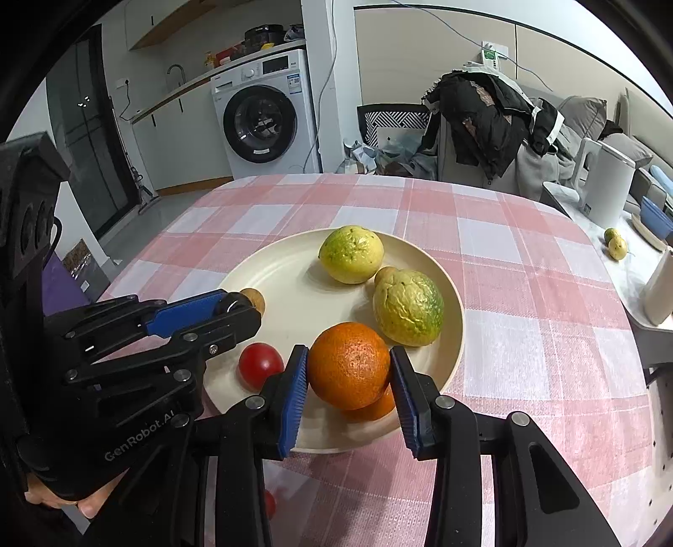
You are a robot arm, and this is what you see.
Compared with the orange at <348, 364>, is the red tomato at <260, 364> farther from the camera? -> yes
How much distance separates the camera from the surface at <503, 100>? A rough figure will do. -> The image puts the surface at <503, 100> at a depth of 65 cm.
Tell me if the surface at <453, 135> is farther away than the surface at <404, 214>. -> yes
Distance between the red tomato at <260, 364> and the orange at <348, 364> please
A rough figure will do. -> The distance separating the red tomato at <260, 364> and the orange at <348, 364> is roughly 7 cm.
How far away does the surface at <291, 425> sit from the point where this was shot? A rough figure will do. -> The surface at <291, 425> has a depth from the camera of 8 cm.
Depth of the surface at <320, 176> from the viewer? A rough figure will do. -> The range from the camera to the surface at <320, 176> is 42 cm.
